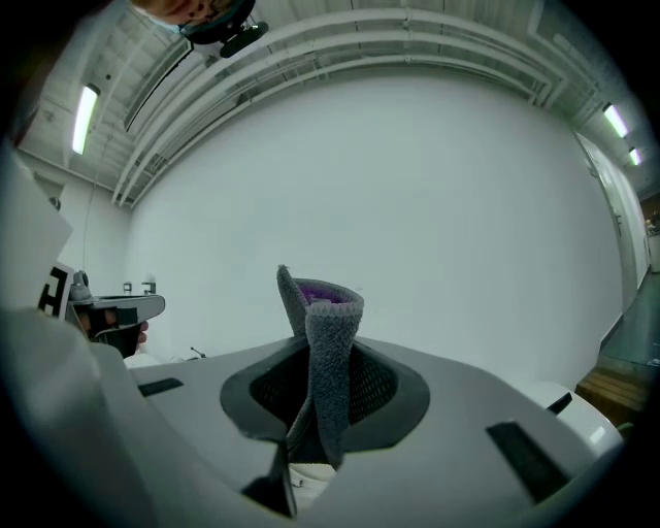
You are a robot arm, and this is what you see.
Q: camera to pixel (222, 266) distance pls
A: 0.716 meters
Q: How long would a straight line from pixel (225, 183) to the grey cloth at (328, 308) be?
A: 1.157 meters
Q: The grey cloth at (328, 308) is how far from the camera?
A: 0.079 meters
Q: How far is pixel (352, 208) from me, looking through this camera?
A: 0.595 meters
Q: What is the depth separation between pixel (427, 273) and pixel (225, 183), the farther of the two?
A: 0.356 meters
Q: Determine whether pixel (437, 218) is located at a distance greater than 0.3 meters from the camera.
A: Yes
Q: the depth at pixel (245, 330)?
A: 0.618 meters
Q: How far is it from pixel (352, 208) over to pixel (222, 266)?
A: 0.699 meters
